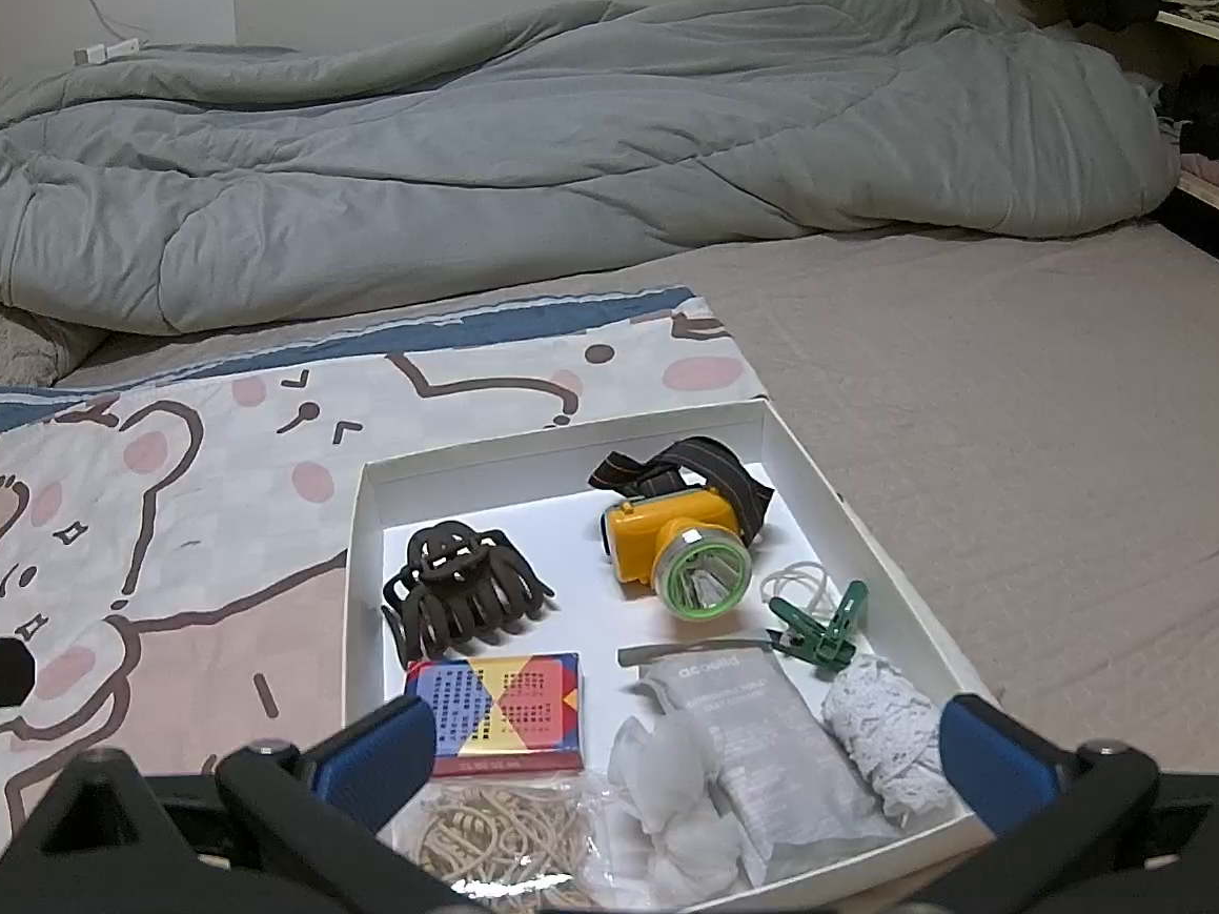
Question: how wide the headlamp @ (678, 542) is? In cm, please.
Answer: Around 9.2 centimetres across.

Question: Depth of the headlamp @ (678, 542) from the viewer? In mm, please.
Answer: It's 377 millimetres away.

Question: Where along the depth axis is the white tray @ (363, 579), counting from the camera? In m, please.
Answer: Around 0.400 metres.

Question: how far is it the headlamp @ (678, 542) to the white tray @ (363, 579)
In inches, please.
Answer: Approximately 6.9 inches.

